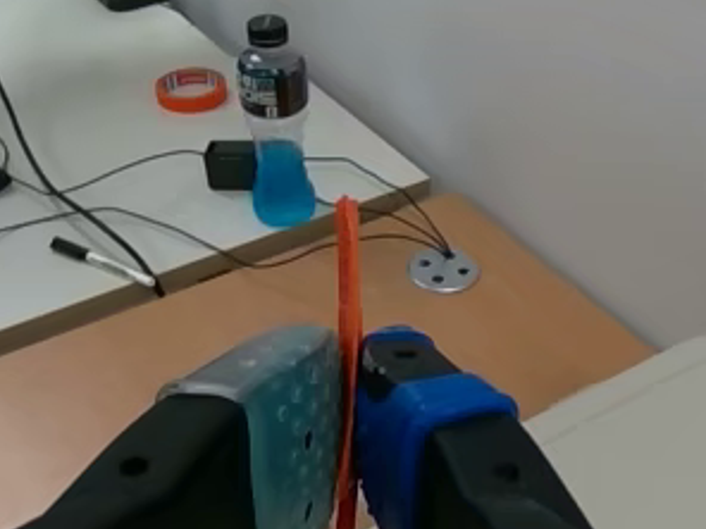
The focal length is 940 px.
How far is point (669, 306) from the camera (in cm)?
87.0
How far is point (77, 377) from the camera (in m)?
0.86
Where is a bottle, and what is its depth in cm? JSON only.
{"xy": [273, 70], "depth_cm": 90.3}
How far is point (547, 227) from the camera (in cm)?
98.2
